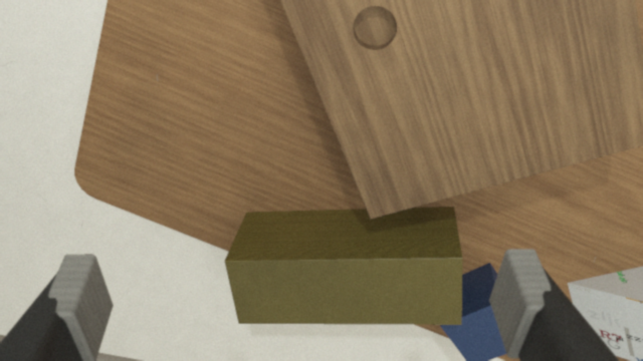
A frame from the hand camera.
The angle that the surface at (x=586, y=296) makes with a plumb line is 49 deg.
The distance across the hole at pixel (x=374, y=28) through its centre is 1.7 cm.
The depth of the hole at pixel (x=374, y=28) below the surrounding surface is 0.6 cm.
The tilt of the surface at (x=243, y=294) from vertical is 90 deg.
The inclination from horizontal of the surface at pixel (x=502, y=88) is 0 deg.
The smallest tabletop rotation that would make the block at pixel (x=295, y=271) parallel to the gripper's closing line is 7 deg.
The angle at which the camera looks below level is 61 deg.
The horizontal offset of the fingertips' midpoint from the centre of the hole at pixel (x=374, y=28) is 2.0 cm.
